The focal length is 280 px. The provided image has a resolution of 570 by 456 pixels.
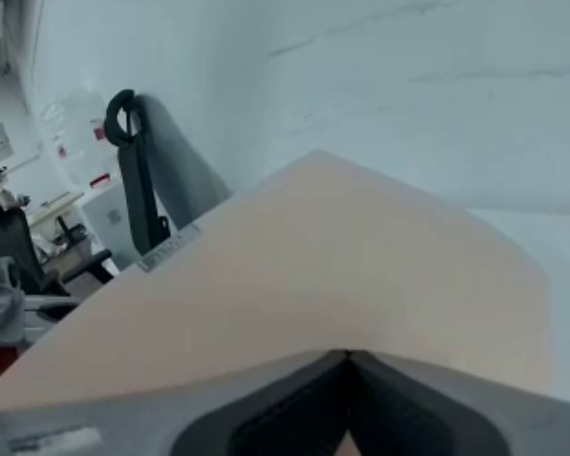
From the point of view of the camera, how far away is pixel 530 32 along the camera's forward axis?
0.207 metres

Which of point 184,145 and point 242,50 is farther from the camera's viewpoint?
point 184,145

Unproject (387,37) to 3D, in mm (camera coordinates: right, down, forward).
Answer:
(142, -288, 338)

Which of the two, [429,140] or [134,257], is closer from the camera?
[429,140]

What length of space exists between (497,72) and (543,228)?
229mm

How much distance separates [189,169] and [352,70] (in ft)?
2.255

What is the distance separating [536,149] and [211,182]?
0.837 meters

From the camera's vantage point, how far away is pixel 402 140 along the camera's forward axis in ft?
1.348

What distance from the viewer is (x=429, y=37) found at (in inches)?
11.78

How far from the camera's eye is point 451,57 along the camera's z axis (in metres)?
0.294

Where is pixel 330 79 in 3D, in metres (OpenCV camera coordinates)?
(0.072, -0.261, 0.441)

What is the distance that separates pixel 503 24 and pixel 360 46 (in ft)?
0.712

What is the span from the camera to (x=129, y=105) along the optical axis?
89.1 cm

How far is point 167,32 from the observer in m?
0.654

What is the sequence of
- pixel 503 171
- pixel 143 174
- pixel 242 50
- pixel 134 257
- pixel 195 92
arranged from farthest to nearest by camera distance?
1. pixel 134 257
2. pixel 143 174
3. pixel 195 92
4. pixel 242 50
5. pixel 503 171

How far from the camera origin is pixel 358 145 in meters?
0.474

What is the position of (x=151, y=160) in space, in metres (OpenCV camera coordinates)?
(-0.564, -0.272, 1.121)

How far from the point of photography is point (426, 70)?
0.328m

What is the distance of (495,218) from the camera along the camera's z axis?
1.084 feet

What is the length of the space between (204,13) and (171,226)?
948 mm

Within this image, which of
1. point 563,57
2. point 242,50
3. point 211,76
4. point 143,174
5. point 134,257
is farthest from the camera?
point 134,257

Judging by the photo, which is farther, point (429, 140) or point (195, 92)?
point (195, 92)

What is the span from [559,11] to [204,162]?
2.908ft
